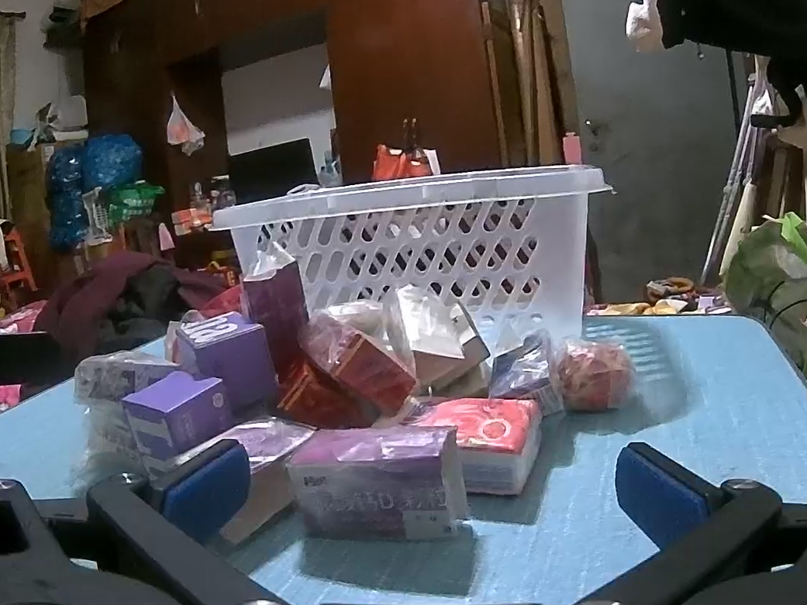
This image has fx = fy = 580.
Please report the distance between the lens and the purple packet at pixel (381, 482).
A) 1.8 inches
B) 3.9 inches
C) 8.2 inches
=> C)
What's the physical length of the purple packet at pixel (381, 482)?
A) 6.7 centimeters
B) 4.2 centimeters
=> A)
